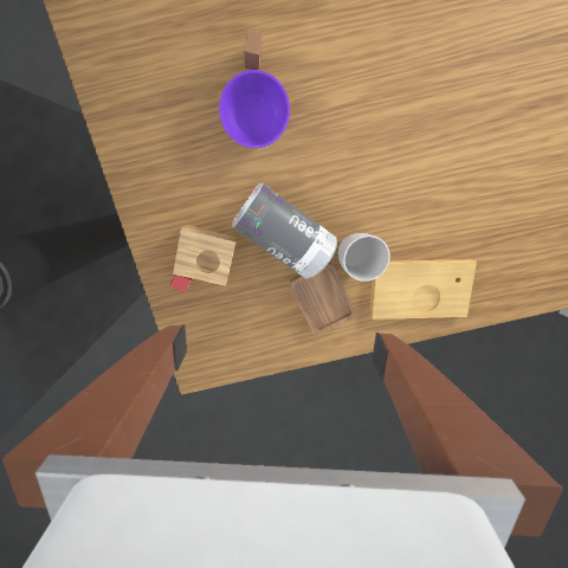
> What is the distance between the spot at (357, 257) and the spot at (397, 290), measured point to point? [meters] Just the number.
0.074
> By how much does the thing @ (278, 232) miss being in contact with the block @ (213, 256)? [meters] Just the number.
0.012
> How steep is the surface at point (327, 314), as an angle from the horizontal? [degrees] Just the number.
0
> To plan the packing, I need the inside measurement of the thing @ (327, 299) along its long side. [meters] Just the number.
0.080
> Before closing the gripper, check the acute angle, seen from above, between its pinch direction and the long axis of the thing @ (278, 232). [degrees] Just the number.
34
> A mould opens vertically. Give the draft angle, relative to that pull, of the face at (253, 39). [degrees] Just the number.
89
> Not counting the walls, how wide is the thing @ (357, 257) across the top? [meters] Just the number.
0.055
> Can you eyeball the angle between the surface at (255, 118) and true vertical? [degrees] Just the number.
90
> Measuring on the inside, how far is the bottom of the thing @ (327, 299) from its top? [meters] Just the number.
0.008
